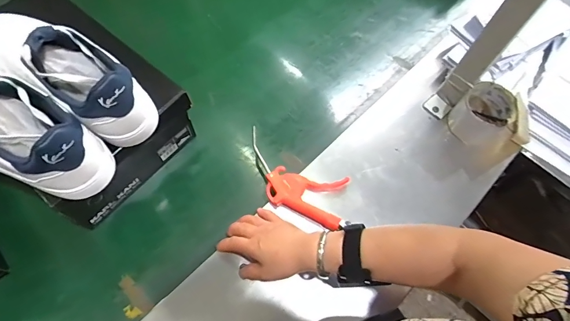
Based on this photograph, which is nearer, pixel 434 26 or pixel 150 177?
pixel 150 177

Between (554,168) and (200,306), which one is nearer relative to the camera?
(200,306)

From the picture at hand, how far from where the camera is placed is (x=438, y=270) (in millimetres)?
349

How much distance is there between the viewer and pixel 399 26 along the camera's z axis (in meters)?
0.76

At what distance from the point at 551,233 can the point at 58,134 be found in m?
0.98

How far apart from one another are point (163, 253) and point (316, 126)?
328 mm

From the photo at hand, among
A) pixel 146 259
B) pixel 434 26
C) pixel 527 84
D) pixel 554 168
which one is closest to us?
pixel 146 259

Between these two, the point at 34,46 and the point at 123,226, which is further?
the point at 123,226

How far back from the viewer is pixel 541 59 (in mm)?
682

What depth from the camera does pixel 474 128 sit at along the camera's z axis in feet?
1.91

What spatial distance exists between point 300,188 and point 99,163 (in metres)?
0.28

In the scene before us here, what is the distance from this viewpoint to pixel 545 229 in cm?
81.5

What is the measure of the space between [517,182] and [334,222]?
545mm

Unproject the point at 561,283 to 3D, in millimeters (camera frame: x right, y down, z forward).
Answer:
(189, 84, 243)

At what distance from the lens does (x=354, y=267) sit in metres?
0.41

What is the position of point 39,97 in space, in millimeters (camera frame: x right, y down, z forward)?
(-279, -72, 402)

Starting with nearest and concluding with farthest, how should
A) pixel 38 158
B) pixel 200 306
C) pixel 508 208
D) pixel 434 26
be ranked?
pixel 38 158
pixel 200 306
pixel 434 26
pixel 508 208

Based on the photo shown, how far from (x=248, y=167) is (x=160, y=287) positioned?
0.749ft

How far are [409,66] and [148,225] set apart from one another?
56.3 centimetres

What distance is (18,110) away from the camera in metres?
0.40

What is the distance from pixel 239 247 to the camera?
1.583ft

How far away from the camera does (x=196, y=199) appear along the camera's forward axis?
22.87 inches

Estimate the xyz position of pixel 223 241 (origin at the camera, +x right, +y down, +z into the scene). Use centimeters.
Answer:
(-8.7, 11.4, 49.7)
